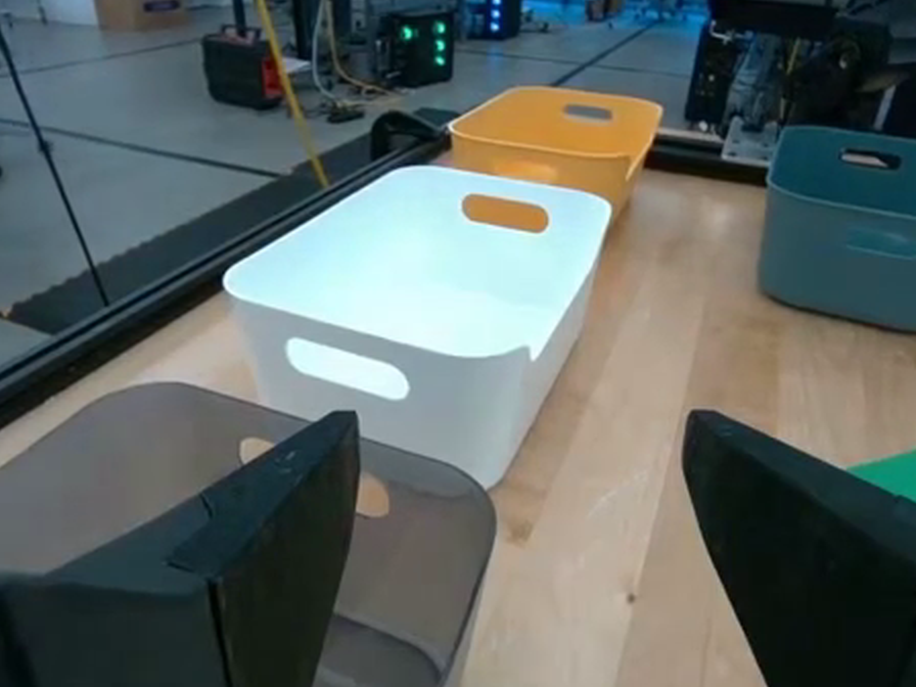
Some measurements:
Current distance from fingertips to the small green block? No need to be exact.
254mm
